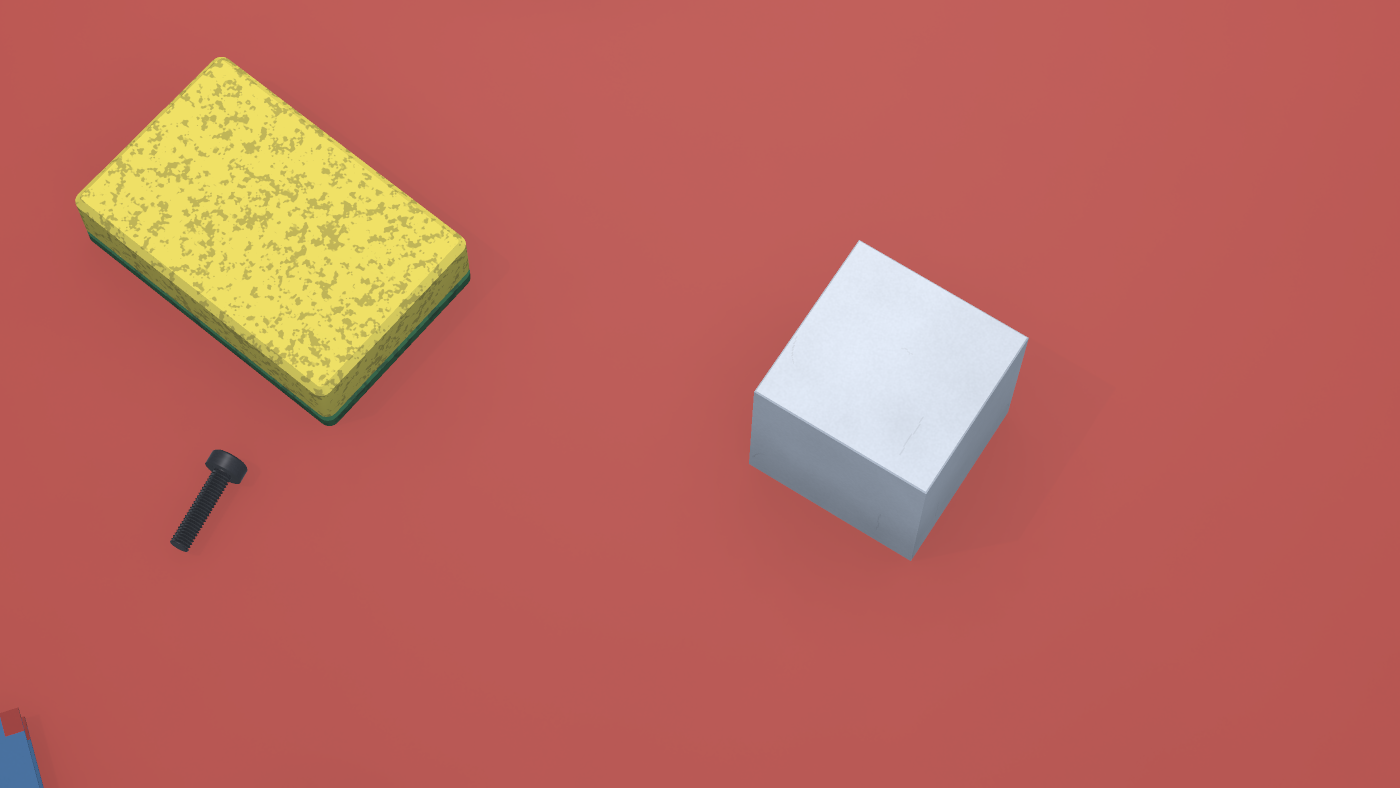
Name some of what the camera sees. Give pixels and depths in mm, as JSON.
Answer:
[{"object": "bolt", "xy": [209, 495], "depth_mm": 836}]

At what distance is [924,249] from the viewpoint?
87.7 cm

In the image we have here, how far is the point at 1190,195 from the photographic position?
885mm

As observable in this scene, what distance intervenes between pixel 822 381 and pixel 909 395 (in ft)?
0.078

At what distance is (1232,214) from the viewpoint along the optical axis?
2.895ft

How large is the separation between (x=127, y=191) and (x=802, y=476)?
211 mm

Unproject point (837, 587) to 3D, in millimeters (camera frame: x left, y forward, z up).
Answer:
(-39, 836, -55)

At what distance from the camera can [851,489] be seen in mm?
819

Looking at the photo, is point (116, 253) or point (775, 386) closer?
point (775, 386)

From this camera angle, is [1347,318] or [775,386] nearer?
[775,386]

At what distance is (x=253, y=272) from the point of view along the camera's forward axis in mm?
843

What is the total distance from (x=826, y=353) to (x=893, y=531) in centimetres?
5.8

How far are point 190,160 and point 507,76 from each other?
0.335ft

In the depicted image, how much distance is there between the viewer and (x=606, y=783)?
813 mm

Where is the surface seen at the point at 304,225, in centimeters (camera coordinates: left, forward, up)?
(11.4, 84.9, 4.8)

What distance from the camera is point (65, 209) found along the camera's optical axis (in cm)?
87.9

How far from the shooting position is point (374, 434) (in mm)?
852
